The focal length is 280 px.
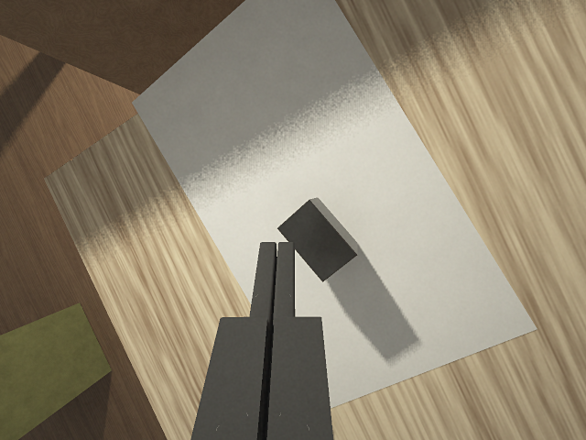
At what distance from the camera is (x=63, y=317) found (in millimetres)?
1491

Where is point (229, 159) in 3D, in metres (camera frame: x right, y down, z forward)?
(-0.078, -0.075, 0.338)

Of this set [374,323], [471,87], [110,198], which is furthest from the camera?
[110,198]

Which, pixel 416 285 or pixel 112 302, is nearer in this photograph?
pixel 416 285

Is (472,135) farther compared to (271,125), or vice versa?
(271,125)

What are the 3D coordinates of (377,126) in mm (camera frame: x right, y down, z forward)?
(91, -100, 295)

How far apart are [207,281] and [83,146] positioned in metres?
1.567

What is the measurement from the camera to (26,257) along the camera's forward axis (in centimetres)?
165.7

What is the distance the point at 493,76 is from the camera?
0.874ft

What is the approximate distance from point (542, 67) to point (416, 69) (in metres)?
0.110

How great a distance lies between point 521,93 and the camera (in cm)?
26.3

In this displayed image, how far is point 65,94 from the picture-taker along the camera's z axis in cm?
146.0

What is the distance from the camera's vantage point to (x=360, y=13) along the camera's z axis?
0.942 feet

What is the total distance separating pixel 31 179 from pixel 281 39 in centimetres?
195.6

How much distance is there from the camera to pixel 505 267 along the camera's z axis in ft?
0.927

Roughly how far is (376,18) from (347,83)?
0.223 feet

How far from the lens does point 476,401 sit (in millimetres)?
304
